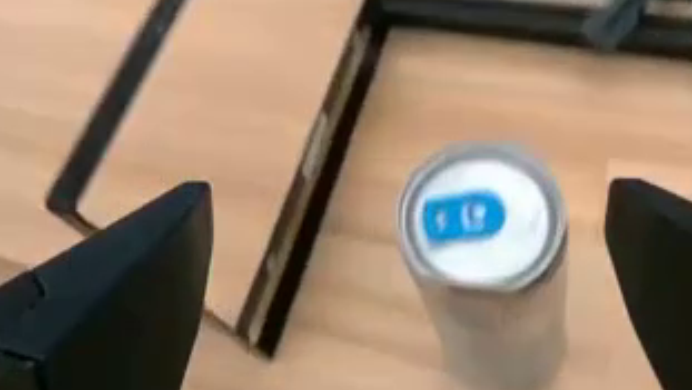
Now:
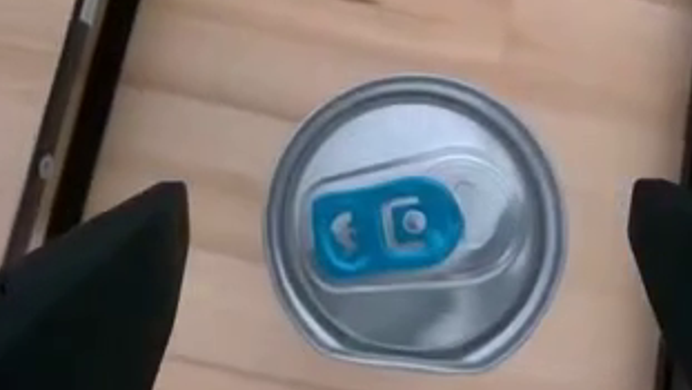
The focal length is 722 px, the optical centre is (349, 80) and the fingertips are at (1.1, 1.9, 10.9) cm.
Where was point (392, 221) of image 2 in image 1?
[467, 212]
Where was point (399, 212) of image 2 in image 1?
[471, 207]
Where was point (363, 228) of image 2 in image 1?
[451, 215]
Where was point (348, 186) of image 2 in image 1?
[452, 194]
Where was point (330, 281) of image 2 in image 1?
[432, 243]
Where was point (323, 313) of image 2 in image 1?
[430, 262]
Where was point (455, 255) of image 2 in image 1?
[502, 230]
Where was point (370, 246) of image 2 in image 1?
[455, 224]
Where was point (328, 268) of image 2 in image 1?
[431, 236]
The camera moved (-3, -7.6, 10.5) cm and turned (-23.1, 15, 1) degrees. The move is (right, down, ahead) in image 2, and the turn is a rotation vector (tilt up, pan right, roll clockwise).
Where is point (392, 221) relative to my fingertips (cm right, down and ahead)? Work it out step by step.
In image 1: (467, 212)
Lens distortion: small
Without the rotation = (467, 212) rotated by (23.1, -15, -1) degrees = (274, -85)
Disparity in y = -85 - 221 = -306 px
Pixels from centre = -85 - 80 = -165 px
Depth = (focal length × move down - pixels from centre × move ahead) / disparity = (722 × (-7.6) - (-165) × 10.5) / (-306) = (-5487.2 - (-1732.5)) / (-306) = -3754.7 / (-306) = 12.3 cm
Right of the camera = (x - centre x) × depth / focal length = (392 - 349) × 12.3 / 722 = 0.7 cm
Down from the camera = (y - centre y) × depth / focal length = (221 - 80) × 12.3 / 722 = 2.4 cm
Offset = (right, down, depth) - fingertips = (0.7, 2.4, 12.3) - (1.1, 1.9, 10.9) = (-0.4, 0.5, 1.4) cm
Between the fingers? maybe
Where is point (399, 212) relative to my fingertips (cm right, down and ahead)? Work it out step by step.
In image 1: (471, 207)
Lens distortion: small
Without the rotation = (471, 207) rotated by (23.1, -15, -1) degrees = (278, -90)
Disparity in y = -90 - 212 = -302 px
Pixels from centre = -90 - 80 = -170 px
Depth = (focal length × move down - pixels from centre × move ahead) / disparity = (722 × (-7.6) - (-170) × 10.5) / (-302) = (-5487.2 - (-1785)) / (-302) = -3702.2 / (-302) = 12.3 cm
Right of the camera = (x - centre x) × depth / focal length = (399 - 349) × 12.3 / 722 = 0.9 cm
Down from the camera = (y - centre y) × depth / focal length = (212 - 80) × 12.3 / 722 = 2.2 cm
Offset = (right, down, depth) - fingertips = (0.9, 2.2, 12.3) - (1.1, 1.9, 10.9) = (-0.2, 0.3, 1.4) cm
Between the fingers? maybe
